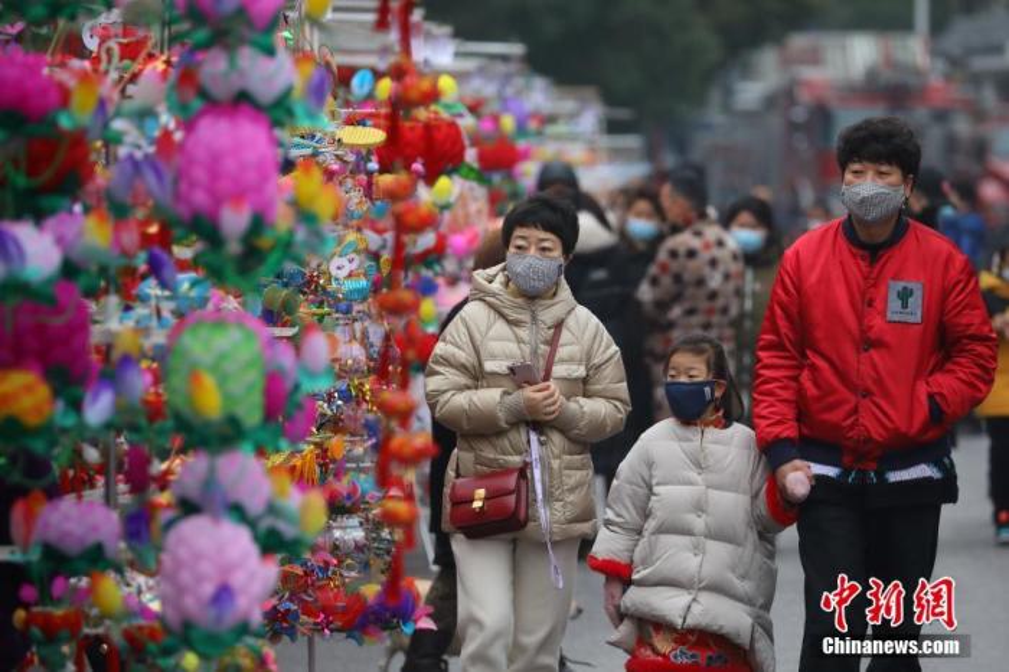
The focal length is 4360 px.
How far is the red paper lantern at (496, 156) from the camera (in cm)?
2979.7
